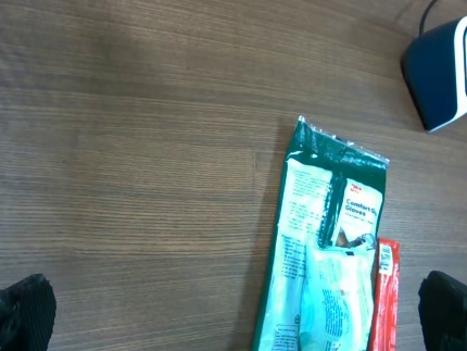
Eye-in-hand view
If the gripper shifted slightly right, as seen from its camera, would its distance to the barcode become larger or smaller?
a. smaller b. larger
a
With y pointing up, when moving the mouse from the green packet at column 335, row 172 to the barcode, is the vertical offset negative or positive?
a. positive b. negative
b
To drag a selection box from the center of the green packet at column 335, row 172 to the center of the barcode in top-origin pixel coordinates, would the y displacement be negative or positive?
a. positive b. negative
a
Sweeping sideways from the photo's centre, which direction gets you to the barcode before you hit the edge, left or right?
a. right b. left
a
